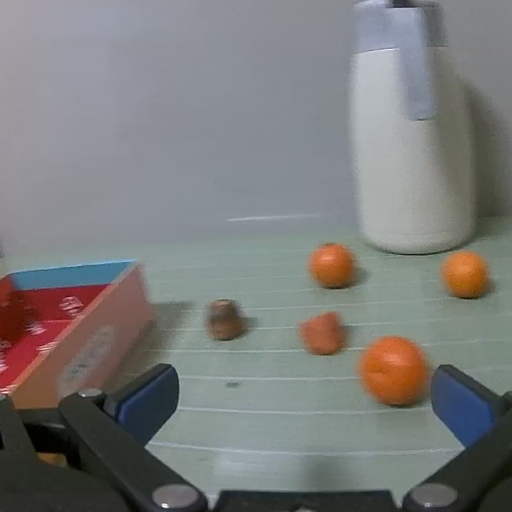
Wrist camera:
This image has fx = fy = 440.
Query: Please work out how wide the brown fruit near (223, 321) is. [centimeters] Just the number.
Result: 3.1
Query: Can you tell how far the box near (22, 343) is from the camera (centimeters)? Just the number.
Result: 35.3
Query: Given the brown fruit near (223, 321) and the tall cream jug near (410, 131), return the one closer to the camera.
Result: brown fruit
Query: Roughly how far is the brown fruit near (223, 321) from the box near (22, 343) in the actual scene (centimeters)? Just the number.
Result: 21.3
